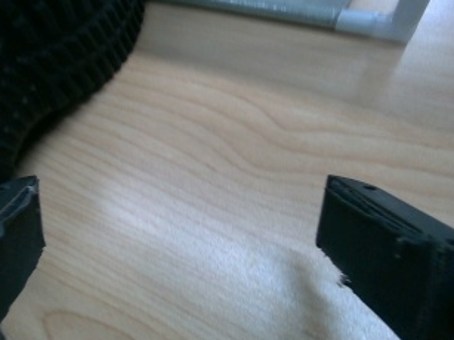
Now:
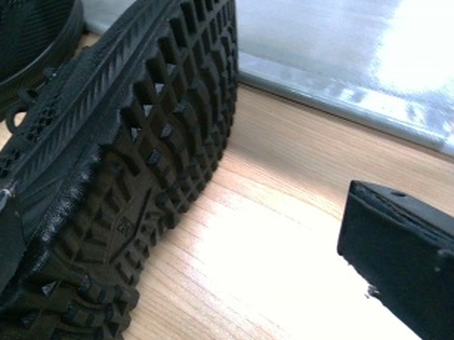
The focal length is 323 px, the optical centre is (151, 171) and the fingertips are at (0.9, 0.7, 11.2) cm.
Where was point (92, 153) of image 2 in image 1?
out of view
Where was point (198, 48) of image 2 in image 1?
out of view
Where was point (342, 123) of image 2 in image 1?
[245, 19]
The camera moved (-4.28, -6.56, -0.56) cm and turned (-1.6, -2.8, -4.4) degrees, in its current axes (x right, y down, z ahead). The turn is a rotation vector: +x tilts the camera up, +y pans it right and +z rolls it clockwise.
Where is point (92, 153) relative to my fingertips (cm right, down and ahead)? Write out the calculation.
Match in image 1: out of view, so can't triangulate
Depth by eye ≈ 10.5 cm
Right of the camera = (x - centre x) * depth / focal length = (92 - 151) * 10.5 / 323 = -1.9 cm
Down from the camera = (y - centre y) * depth / focal length = (153 - 171) * 10.5 / 323 = -0.6 cm
From the fingertips = (right, down, depth) - fingertips = (-1.9, -0.6, 10.5) - (0.9, 0.7, 11.2) = (-2.8, -1.3, -0.7) cm
Between the fingers? maybe
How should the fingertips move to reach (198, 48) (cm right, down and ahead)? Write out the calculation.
Match in image 1: out of view, so can't triangulate
Depth by eye ≈ 13.9 cm
Right of the camera = (x - centre x) * depth / focal length = (198 - 151) * 13.9 / 323 = 2.0 cm
Down from the camera = (y - centre y) * depth / focal length = (48 - 171) * 13.9 / 323 = -5.3 cm
From the fingertips = (right, down, depth) - fingertips = (2.0, -5.3, 13.9) - (0.9, 0.7, 11.2) = (1.1, -6.0, 2.7) cm
Between the fingers? no
